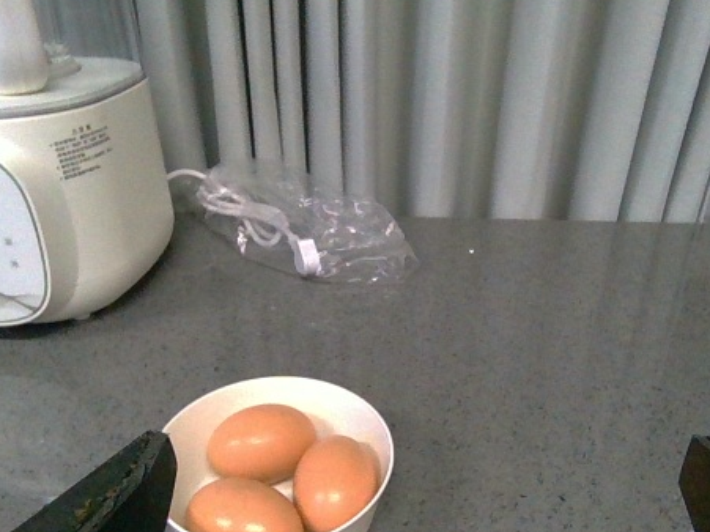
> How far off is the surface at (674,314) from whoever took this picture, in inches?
20.0in
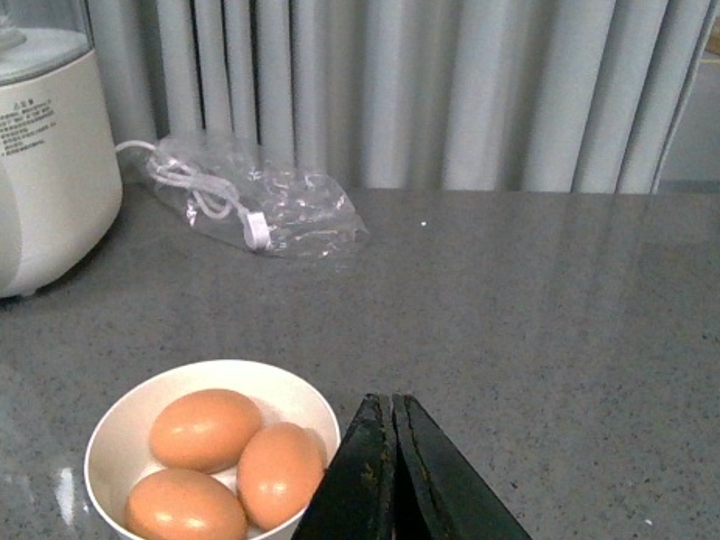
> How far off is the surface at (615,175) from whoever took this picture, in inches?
27.0in
